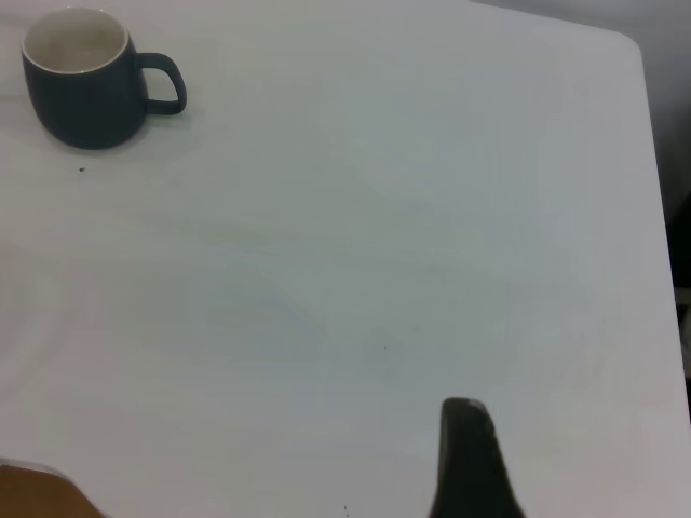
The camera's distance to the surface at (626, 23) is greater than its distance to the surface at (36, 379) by 0.278 metres.
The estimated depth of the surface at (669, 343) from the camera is 0.542 metres.
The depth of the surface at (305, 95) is 0.637 metres.
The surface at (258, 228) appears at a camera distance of 0.555 metres.
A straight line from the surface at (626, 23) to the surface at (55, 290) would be 0.663 metres long.
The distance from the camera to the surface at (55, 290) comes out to 0.507 metres.
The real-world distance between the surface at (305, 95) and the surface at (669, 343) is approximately 0.392 metres.
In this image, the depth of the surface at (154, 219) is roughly 0.549 metres.
